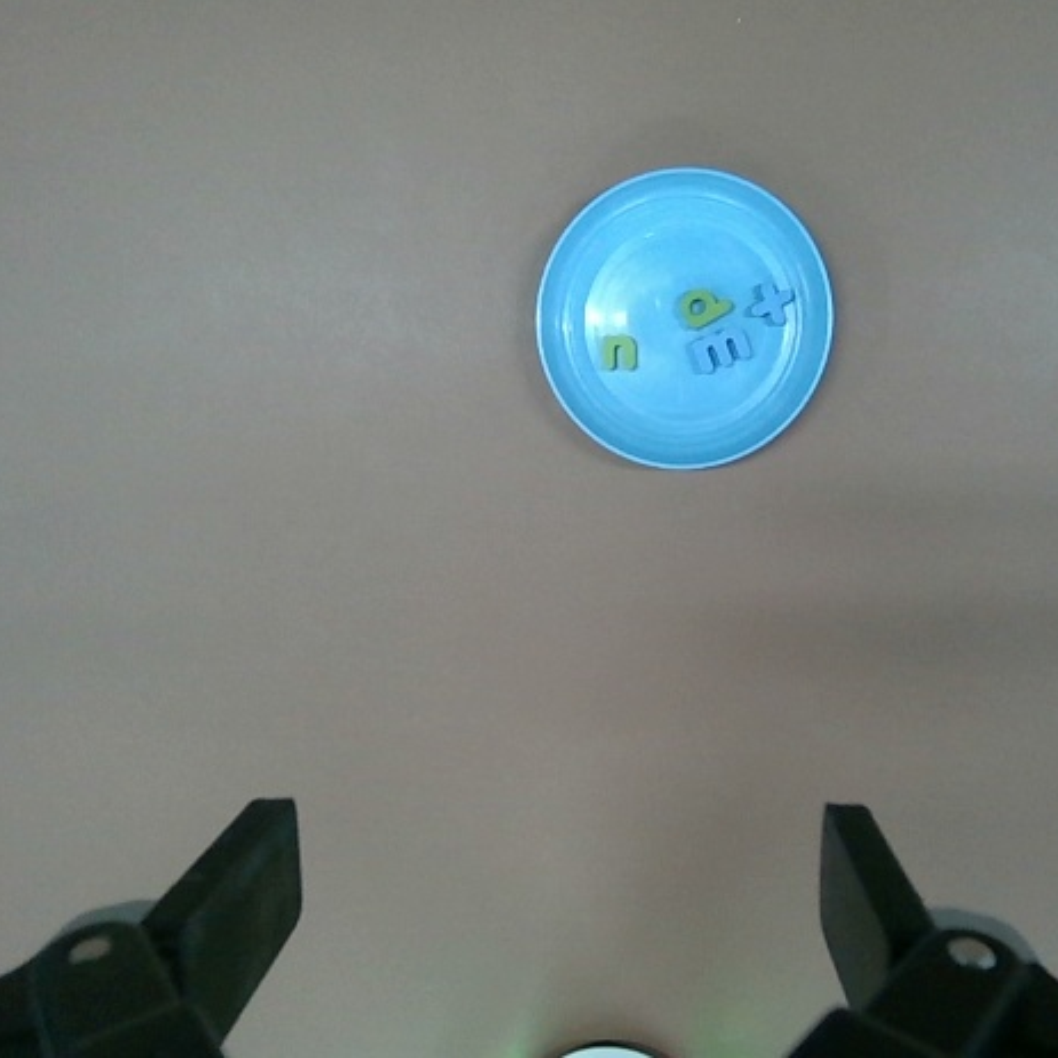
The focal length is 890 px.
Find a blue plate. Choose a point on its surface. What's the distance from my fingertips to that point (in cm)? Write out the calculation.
Where the fingertips would meet: at (559, 854), depth ≈ 16.4 cm
Blue plate: at (686, 286), depth ≈ 60.3 cm
Ahead = object depth − fingertip depth = 60.3 − 16.4 = 43.9 cm
Right of the fingertips ≈ 5.9 cm
Down from the fingertips ≈ -22.1 cm
Total distance = √(ahead² + right² + down²) = √(43.9² + 5.9² + (-22.1)²) = 49.5 cm
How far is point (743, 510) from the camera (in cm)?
63.5
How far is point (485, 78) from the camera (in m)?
0.595
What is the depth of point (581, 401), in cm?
61.1
